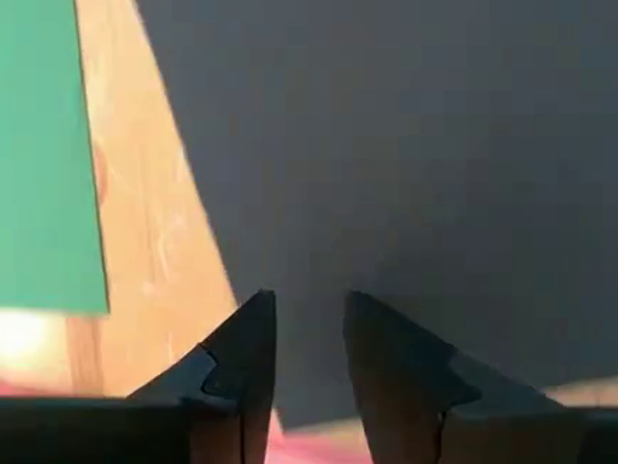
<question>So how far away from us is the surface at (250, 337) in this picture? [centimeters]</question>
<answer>8</answer>
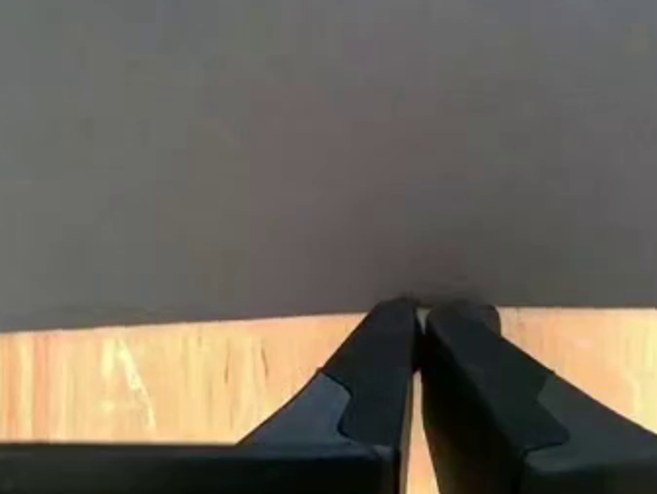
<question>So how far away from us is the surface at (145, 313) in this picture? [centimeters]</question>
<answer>11</answer>
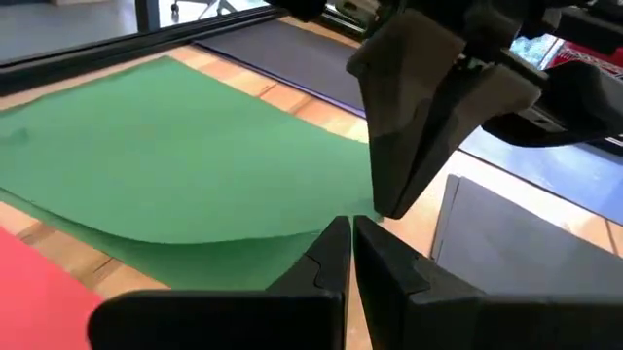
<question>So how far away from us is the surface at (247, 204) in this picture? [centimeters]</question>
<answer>26</answer>
